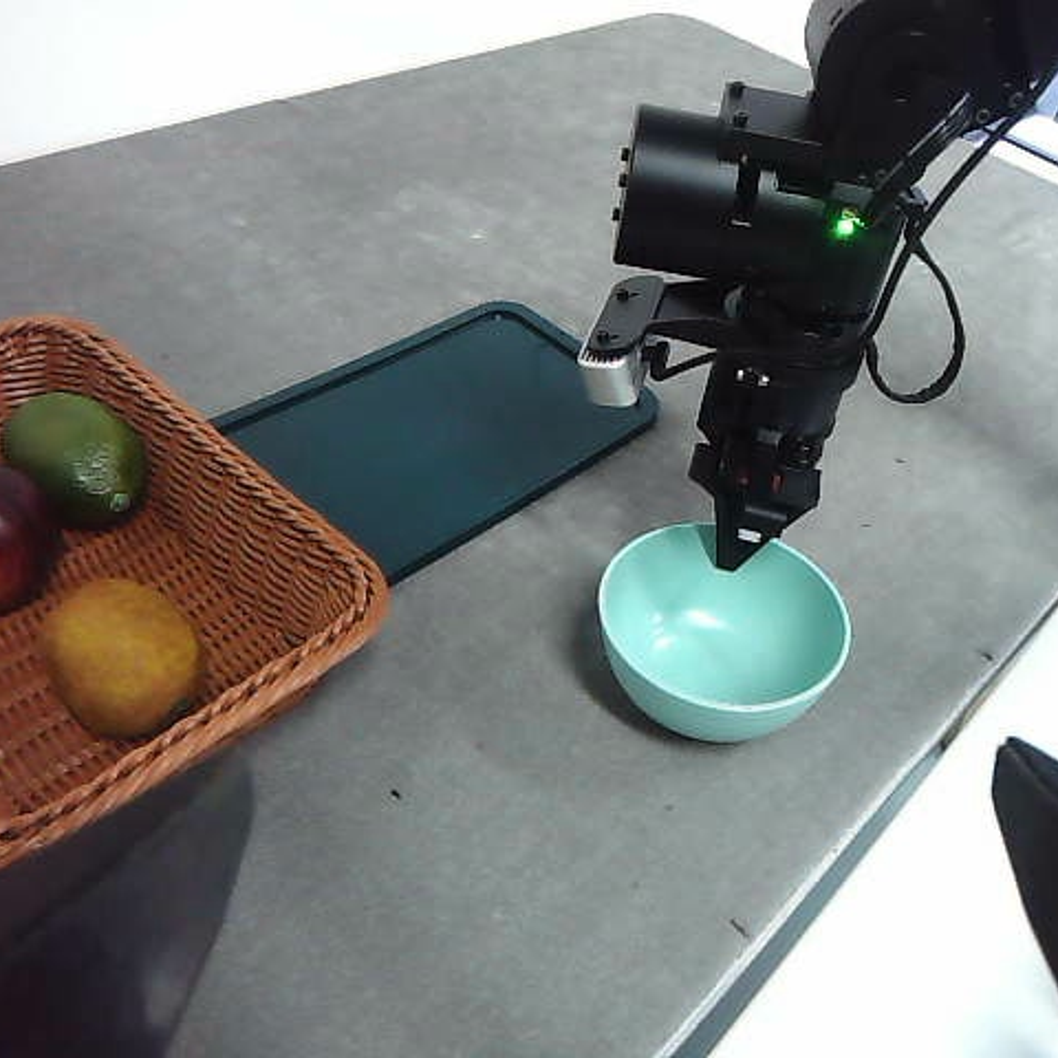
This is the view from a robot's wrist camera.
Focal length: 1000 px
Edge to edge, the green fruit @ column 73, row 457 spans 4.7 cm.
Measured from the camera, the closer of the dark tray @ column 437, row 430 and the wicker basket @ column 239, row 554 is the wicker basket.
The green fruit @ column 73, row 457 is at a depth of 48.1 cm.
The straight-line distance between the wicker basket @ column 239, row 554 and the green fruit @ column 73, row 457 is 8.9 cm.
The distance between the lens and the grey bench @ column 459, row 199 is 82.4 cm.
